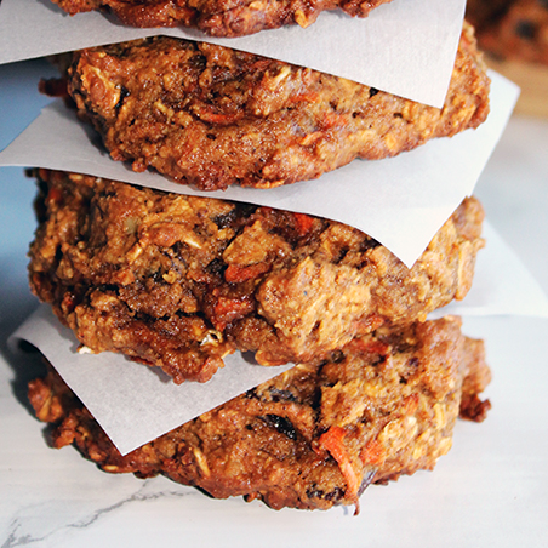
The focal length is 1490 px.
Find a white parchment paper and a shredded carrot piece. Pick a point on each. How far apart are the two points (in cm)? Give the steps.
White parchment paper: pixel (172, 405), depth ~ 24.8 cm
Shredded carrot piece: pixel (341, 458), depth ~ 24.3 cm
Gap across the image ~ 2.9 cm
Depth gap = 24.8 - 24.3 = 0.5 cm
Total distance = sqrt(gap across the image**2 + depth gap**2) = sqrt(2.9**2 + 0.5**2) = 2.9 cm
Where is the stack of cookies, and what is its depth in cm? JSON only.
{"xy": [247, 135], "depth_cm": 23.5}
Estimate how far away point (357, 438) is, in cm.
24.7
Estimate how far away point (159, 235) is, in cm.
24.3
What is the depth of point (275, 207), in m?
0.24
